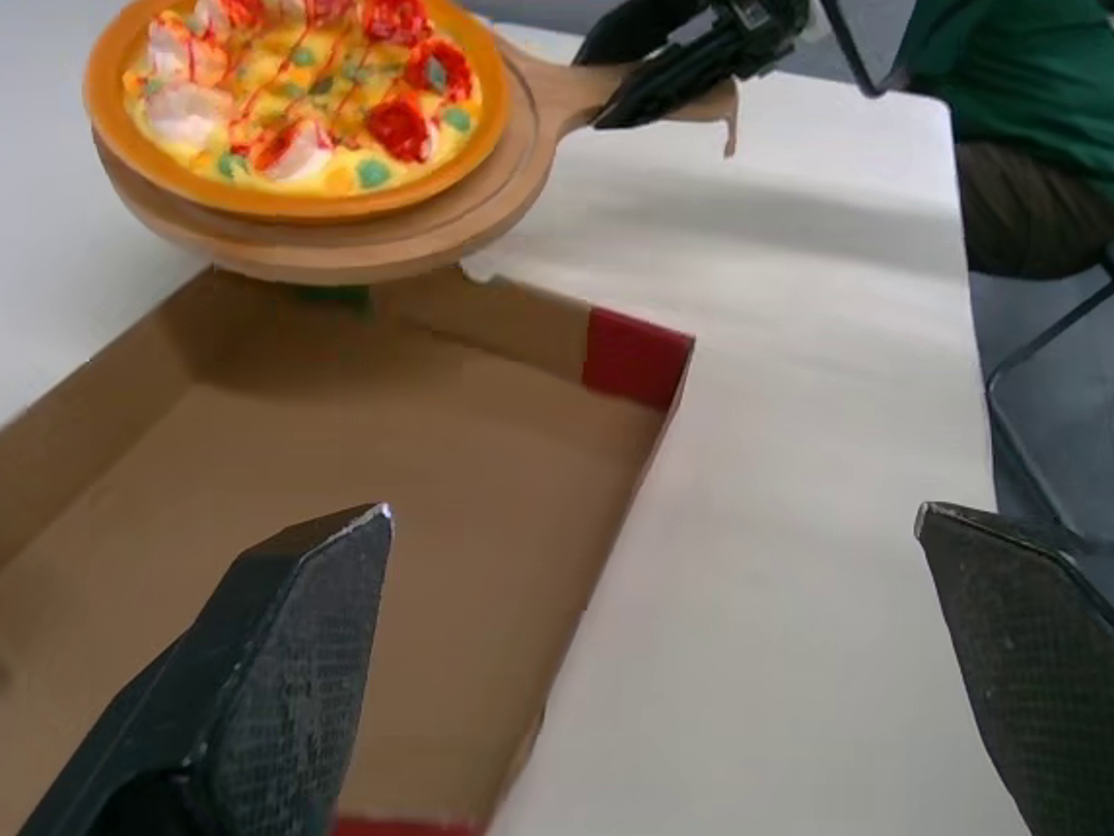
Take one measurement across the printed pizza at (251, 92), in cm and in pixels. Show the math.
Actual size ≈ 13.3 cm
Opposite edges: (125, 92), (481, 92)
Size in the image = 481 − 125 = 356 px
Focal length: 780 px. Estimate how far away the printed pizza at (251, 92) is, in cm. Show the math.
Distance from the camera = focal length × actual size / size in the image = 780 × 13.3 / 356 = 29.1 cm
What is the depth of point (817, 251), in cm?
45.5
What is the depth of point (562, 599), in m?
0.280
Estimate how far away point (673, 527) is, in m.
0.308
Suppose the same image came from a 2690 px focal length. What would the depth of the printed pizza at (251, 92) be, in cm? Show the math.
Distance from the camera = focal length × actual size / size in the image = 2690 × 13.3 / 356 = 100.5 cm
